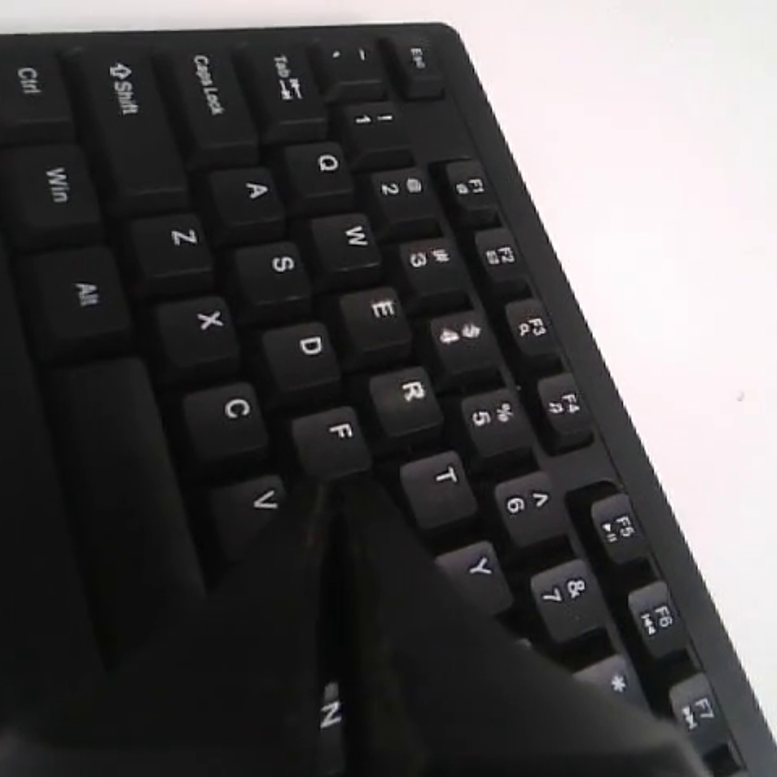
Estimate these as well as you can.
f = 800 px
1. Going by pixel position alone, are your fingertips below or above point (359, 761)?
above
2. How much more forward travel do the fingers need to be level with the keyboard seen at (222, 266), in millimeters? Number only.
61
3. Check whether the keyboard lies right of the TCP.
no
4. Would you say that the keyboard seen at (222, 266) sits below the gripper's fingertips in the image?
no
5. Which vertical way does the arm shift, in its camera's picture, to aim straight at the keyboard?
up
